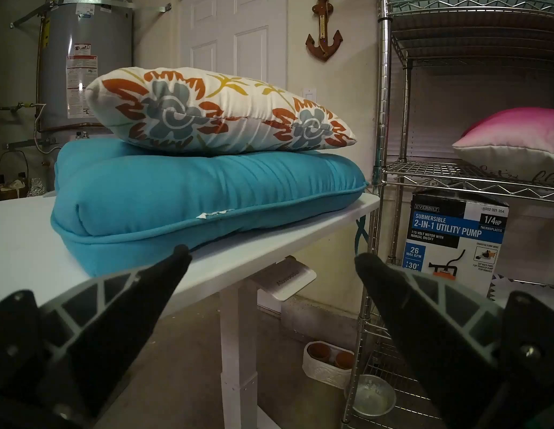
Point [355, 132] and point [92, 44]: which one is nearer to the camera? Answer: Point [355, 132]
Depth to point [156, 376], please. Answer: Approximately 116.3 centimeters
How much distance separates the camera from point [317, 28]? Answer: Approximately 104.0 centimeters
How far away does point [310, 293] sit from the point where this was shot? Answer: Approximately 143.4 centimeters
Give me the depth of point [73, 97]. Answer: Approximately 136.8 centimeters
How far is point [214, 419] from where the picture was taken? Answer: Approximately 97.0 centimeters
